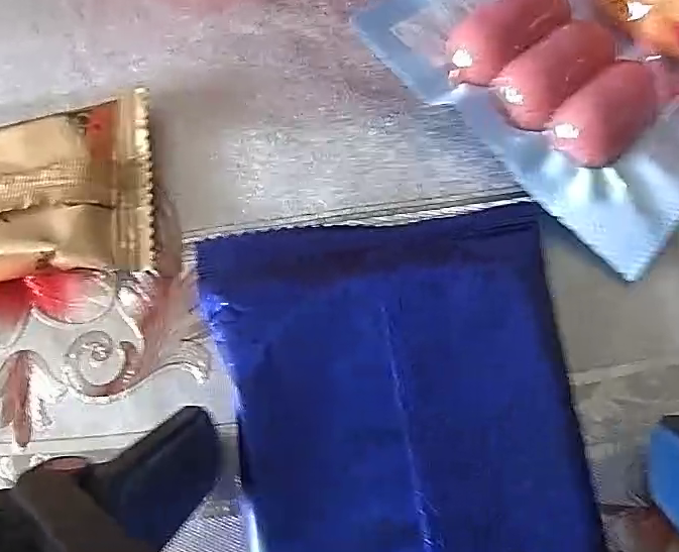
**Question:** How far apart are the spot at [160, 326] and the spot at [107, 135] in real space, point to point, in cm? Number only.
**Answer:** 5.3

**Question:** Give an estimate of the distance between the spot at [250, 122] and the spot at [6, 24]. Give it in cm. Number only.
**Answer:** 9.9

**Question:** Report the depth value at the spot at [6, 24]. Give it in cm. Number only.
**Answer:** 22.0

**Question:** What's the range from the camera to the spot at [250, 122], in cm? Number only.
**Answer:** 19.5

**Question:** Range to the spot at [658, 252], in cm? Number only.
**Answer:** 17.1

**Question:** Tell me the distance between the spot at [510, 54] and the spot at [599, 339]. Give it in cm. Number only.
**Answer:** 7.3

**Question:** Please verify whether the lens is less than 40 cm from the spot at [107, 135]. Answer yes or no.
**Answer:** Yes

